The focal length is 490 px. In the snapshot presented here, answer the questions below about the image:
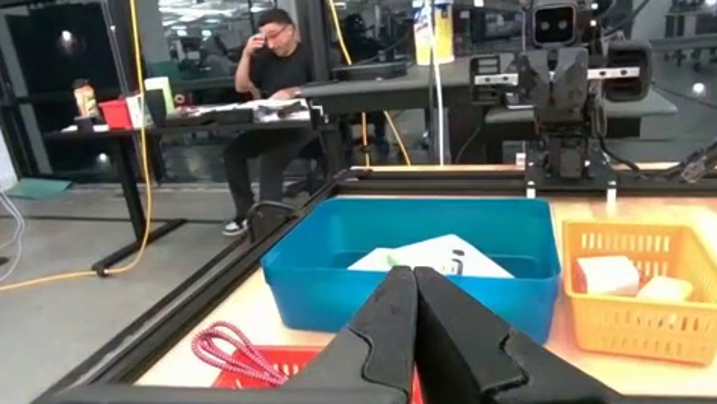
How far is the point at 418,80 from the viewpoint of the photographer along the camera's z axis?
107.2cm

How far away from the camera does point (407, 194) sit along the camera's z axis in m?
0.78

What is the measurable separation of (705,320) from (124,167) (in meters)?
2.73

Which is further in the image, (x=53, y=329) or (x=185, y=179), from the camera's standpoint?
(x=185, y=179)

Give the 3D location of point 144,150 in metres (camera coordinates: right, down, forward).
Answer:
(-0.991, -0.238, 2.252)

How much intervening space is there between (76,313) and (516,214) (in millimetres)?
2136

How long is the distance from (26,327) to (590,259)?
2.28 metres

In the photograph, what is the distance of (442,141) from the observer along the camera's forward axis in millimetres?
1060

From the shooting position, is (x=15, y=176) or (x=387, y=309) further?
(x=15, y=176)

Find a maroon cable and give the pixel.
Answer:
[236,354]

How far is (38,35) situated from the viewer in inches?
143.87

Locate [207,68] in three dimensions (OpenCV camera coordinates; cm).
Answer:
(-111.1, -98.1, 359.8)

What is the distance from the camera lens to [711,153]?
25.23 inches

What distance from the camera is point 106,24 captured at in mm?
3469

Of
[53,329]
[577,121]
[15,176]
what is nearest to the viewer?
[577,121]

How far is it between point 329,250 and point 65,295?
2.20 meters

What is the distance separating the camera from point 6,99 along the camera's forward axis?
3.82 m

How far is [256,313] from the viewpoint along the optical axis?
1.573 ft

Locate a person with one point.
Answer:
[274,50]
